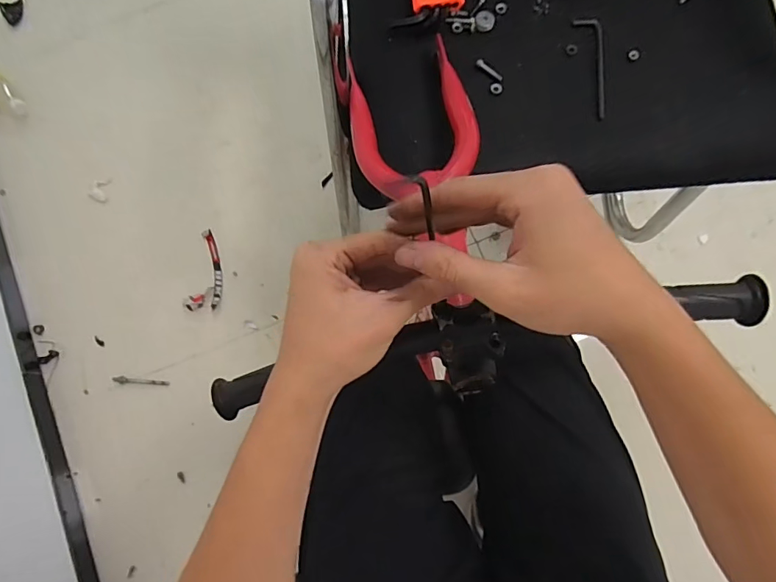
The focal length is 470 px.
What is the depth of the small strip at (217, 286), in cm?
98.1
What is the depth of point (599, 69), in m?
0.507
